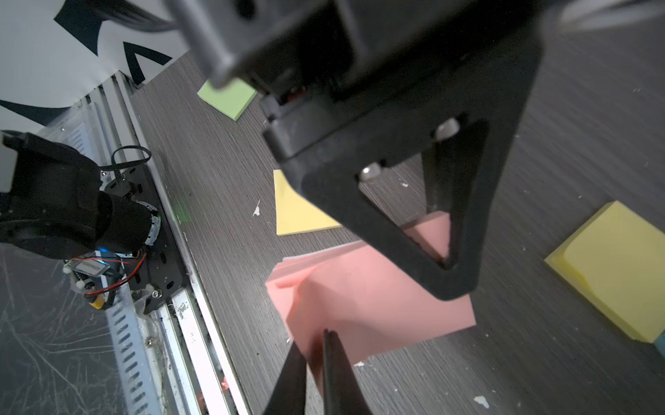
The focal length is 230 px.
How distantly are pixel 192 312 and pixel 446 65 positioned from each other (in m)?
0.321

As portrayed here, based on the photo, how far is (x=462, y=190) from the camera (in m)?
0.073

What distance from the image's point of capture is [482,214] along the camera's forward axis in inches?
2.95

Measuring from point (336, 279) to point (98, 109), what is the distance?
21.84 inches

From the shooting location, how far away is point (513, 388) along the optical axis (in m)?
0.193

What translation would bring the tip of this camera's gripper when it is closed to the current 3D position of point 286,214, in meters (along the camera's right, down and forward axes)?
(-0.041, -0.046, 0.183)

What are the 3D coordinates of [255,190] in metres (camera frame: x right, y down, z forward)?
(-0.084, -0.023, 0.301)

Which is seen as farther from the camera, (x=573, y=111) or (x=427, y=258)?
(x=573, y=111)

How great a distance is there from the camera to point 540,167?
0.762 ft

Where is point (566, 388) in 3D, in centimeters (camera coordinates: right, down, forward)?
(19.7, 13.4, 18.6)

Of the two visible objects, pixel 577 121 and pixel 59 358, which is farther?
pixel 59 358

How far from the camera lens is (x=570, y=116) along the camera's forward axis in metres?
0.238

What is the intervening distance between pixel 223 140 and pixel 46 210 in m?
0.192

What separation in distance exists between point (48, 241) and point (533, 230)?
43.7 centimetres

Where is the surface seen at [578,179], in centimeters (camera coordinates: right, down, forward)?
(24.7, -2.7, 22.2)

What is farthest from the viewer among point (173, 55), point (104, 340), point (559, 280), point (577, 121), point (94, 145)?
point (173, 55)

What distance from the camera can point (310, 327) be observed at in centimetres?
8.7

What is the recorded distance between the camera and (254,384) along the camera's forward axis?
240 millimetres

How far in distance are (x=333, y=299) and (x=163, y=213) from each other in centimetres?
31.8

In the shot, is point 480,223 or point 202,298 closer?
point 480,223

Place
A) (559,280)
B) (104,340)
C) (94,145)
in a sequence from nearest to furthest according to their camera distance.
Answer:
1. (559,280)
2. (104,340)
3. (94,145)

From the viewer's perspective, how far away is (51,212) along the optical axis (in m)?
0.196

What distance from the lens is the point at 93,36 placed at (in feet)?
1.268

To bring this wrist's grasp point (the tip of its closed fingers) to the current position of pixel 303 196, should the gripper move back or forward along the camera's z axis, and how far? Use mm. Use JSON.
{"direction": "back", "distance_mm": 33}

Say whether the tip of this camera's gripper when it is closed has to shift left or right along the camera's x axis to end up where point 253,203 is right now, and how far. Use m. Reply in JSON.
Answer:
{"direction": "left", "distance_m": 0.086}

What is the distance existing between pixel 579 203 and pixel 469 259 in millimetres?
232

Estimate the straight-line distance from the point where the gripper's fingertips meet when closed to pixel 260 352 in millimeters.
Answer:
189
